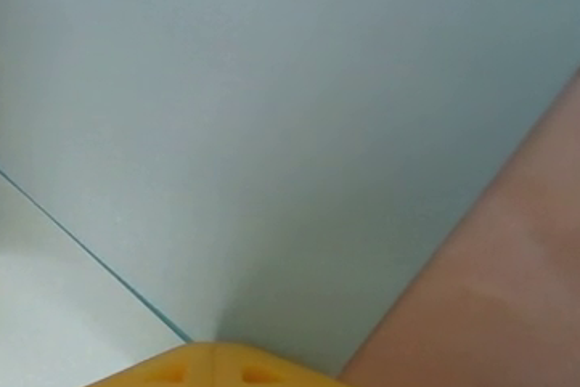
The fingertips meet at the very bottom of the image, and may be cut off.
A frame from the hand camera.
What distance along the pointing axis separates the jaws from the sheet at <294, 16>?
0.008m
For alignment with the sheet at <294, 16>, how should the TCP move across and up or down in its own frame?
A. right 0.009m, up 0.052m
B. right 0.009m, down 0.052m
A. right 0.009m, up 0.052m
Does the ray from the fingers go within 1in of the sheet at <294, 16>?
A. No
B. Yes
A. No
